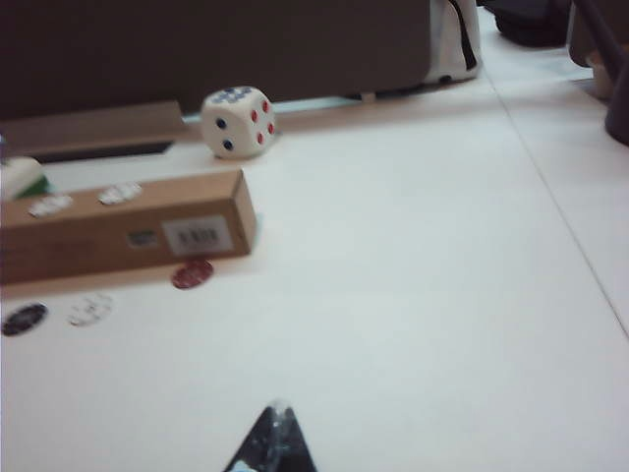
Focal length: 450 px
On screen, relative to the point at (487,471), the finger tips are higher.
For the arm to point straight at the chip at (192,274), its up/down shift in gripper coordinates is 173 millimeters down.
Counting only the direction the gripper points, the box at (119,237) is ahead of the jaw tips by 299 millimeters.
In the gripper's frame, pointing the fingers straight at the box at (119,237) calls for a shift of 190 millimeters to the left and 145 millimeters down.
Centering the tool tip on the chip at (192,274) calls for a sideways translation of 119 millimeters to the left.
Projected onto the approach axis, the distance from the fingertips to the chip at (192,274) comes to 278 millimeters.
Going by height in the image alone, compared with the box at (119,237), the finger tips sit lower.
